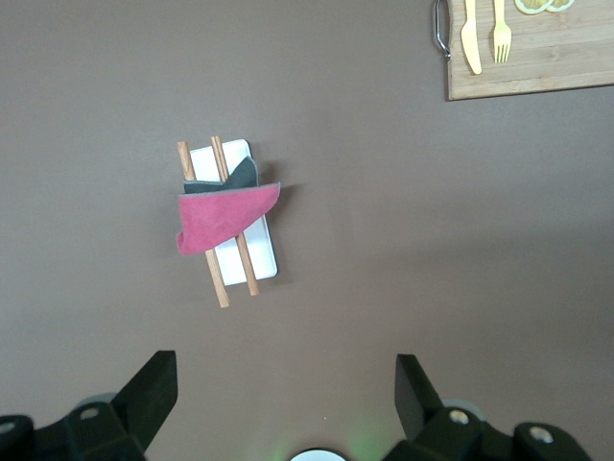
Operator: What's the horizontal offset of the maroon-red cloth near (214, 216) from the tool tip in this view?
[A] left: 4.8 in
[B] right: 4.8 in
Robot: [A] left: 4.8 in
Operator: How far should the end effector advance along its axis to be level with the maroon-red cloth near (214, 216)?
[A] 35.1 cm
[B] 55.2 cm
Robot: [A] 35.1 cm
